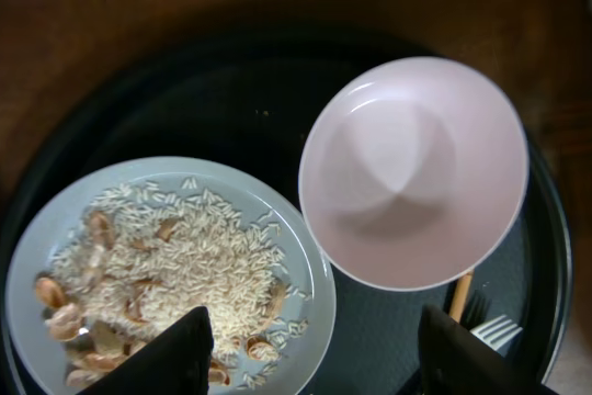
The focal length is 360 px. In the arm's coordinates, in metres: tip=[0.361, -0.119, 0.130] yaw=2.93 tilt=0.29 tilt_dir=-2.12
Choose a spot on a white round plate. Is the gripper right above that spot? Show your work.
White round plate: pixel (296, 235)
Spot straight below the gripper: (296, 220)
Offset right in the image ≈ 0.001 m
Offset up in the image ≈ -0.012 m
Image right, in the arm's axes = (cos(yaw), sin(yaw)) = (cos(2.93), sin(2.93)) = (-0.978, 0.210)
Image up, in the arm's axes = (-sin(yaw), cos(yaw)) = (-0.210, -0.978)
Move = offset right × image right + offset up × image up = 0.001 × (-0.978, 0.210) + (-0.012) × (-0.210, -0.978) = (0.002, 0.012) m
Target = tip + move = (0.361, -0.119) + (0.002, 0.012) = (0.363, -0.107) m
Distance to move = √(0.002² + 0.012²) = 0.012 m
Lined up (within 0.02 m)? 0.012 < 0.02, so yes
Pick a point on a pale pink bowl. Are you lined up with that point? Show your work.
Pale pink bowl: pixel (414, 173)
Spot straight below the gripper: (296, 220)
Offset right in the image ≈ 0.076 m
Offset up in the image ≈ 0.026 m
Image right, in the arm's axes = (cos(yaw), sin(yaw)) = (cos(2.93), sin(2.93)) = (-0.978, 0.210)
Image up, in the arm's axes = (-sin(yaw), cos(yaw)) = (-0.210, -0.978)
Move = offset right × image right + offset up × image up = 0.076 × (-0.978, 0.210) + 0.026 × (-0.210, -0.978) = (-0.080, -0.009) m
Target = tip + move = (0.361, -0.119) + (-0.080, -0.009) = (0.281, -0.128) m
Distance to move = √((-0.080)² + (-0.009)²) = 0.081 m
Lined up (within 0.02 m)? 0.081 ≥ 0.02, so no
